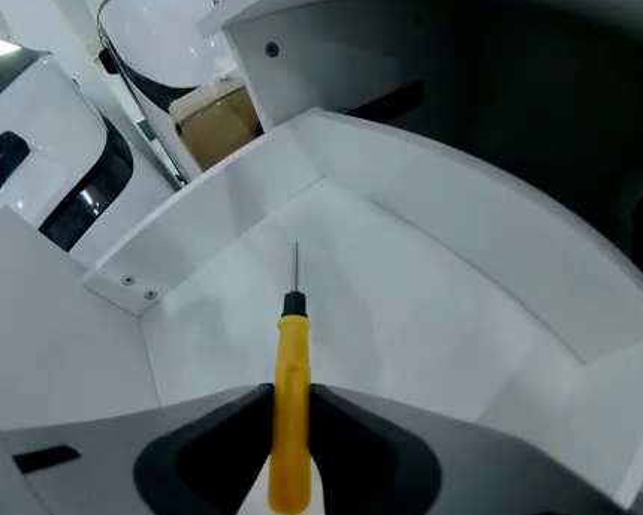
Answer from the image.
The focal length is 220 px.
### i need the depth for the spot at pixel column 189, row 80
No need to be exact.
It's about 40 cm away.

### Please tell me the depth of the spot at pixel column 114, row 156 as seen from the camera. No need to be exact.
It's about 41 cm away.

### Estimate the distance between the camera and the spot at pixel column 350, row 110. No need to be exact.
28 cm from the camera.

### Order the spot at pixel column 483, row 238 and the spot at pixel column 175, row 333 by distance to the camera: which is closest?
Going with the spot at pixel column 483, row 238.

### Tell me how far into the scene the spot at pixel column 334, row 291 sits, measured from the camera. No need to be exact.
19 cm, roughly.

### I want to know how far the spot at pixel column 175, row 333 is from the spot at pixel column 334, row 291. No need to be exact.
Best guess: 16 cm.

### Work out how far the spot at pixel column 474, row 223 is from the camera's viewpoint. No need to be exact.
It's roughly 15 cm from the lens.

